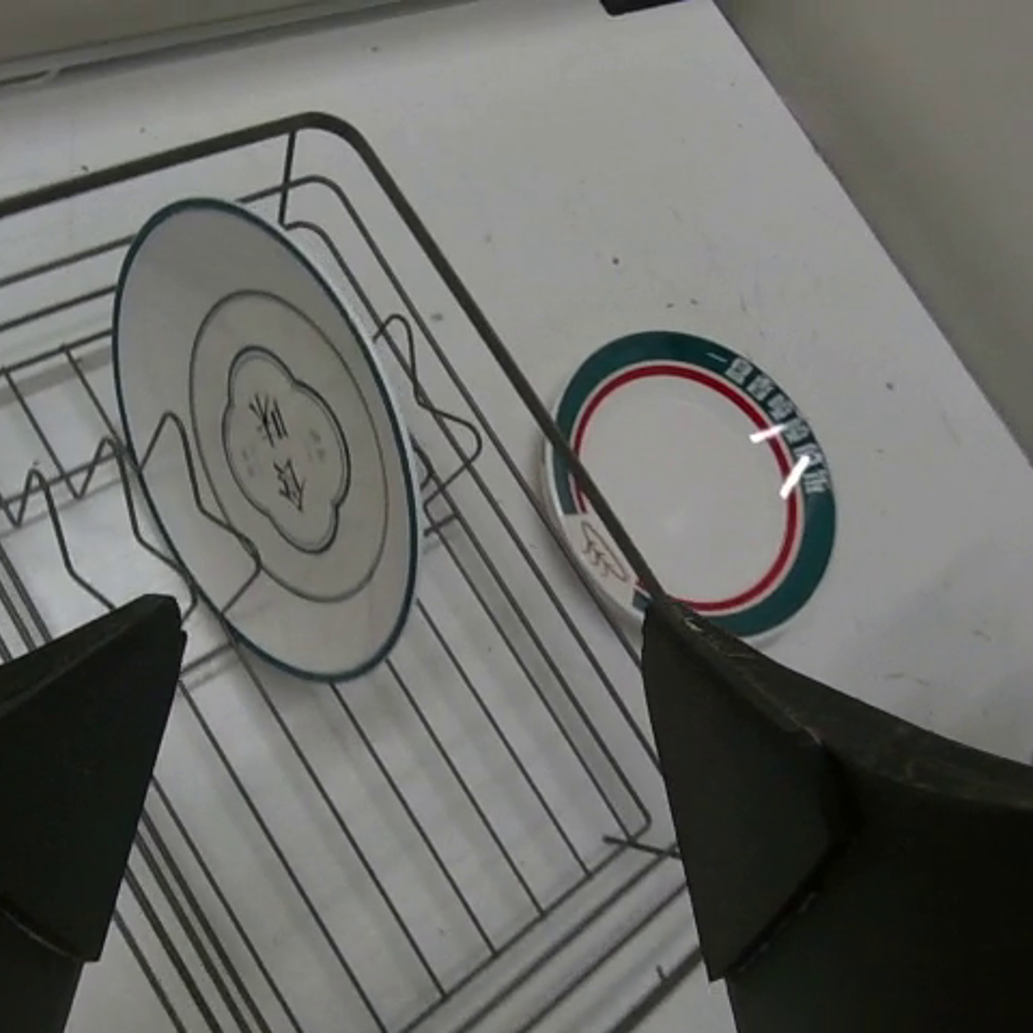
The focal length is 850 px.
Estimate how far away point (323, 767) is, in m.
0.42
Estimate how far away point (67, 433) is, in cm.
43.1
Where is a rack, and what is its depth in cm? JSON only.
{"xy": [425, 844], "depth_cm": 42.2}
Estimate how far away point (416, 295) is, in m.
0.52
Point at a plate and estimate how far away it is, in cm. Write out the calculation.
Position in the image: (276, 463)
Opposite edges: (183, 200), (351, 677)
Size in pixels = √((351 − 183)² + (677 − 200)²) = 506 px
Real size ≈ 19.3 cm
Distance from the camera = focal length × real size / size in pixels = 850 × 19.3 / 506 = 32.4 cm
